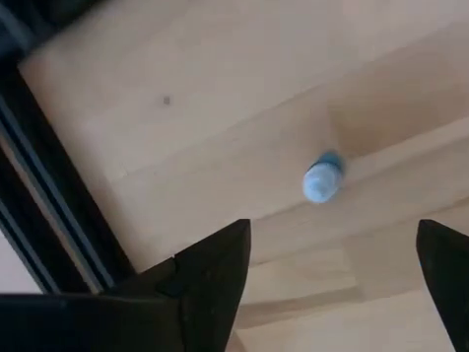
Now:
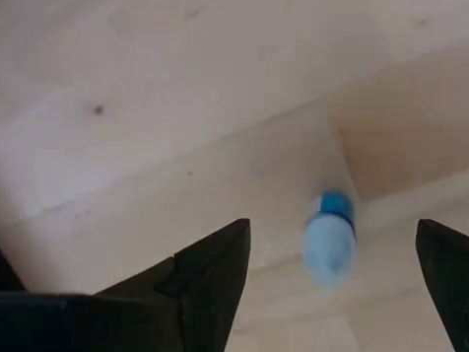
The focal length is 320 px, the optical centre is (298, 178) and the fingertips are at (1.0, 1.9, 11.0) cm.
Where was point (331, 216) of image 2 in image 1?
[324, 164]
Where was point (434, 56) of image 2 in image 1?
[395, 54]
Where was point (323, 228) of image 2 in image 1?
[317, 171]
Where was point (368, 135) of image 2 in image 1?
[352, 111]
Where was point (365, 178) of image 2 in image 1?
[350, 141]
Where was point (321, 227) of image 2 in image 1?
[316, 170]
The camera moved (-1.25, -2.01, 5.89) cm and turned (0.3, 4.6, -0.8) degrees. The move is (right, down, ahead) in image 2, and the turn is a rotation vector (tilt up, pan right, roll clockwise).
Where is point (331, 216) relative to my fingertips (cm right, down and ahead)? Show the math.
In image 1: (324, 164)
Lens distortion: small
With the camera's turn undone = (324, 164) rotated by (-0.3, -4.6, 0.8) degrees = (298, 166)
Disparity in y = 166 − 216 = -50 px
Pixels from centre = 166 − 178 = -12 px
Depth = (focal length × move down − pixels from centre × move ahead) / disparity = (320 × (-2.01) − (-12) × 5.89) / (-50) = (-643.2 − (-70.68)) / (-50) = -572.52 / (-50) = 11.5 cm
Right of the camera = (x − centre x) × depth / focal length = (331 − 298) × 11.5 / 320 = 1.2 cm
Down from the camera = (y − centre y) × depth / focal length = (216 − 178) × 11.5 / 320 = 1.4 cm
From the fingertips = (right, down, depth) − fingertips = (1.2, 1.4, 11.5) − (1.0, 1.9, 11.0) = (0.2, -0.5, 0.5) cm
Between the fingers? maybe
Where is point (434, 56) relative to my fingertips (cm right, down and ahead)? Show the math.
In image 1: (395, 54)
Lens distortion: small
With the camera's turn undone = (395, 54) rotated by (-0.3, -4.6, 0.8) degrees = (369, 60)
Disparity in x = 369 − 434 = -65 px
Pixels from centre = 369 − 298 = 71 px
Depth = (focal length × move right − pixels from centre × move ahead) / disparity = (320 × (-1.25) − 71 × 5.89) / (-65) = (-400 − 418.19) / (-65) = -818.19 / (-65) = 12.6 cm
Right of the camera = (x − centre x) × depth / focal length = (434 − 298) × 12.6 / 320 = 5.4 cm
Down from the camera = (y − centre y) × depth / focal length = (56 − 178) × 12.6 / 320 = -4.8 cm
From the fingertips = (right, down, depth) − fingertips = (5.4, -4.8, 12.6) − (1.0, 1.9, 11.0) = (4.4, -6.7, 1.6) cm
Between the fingers? no
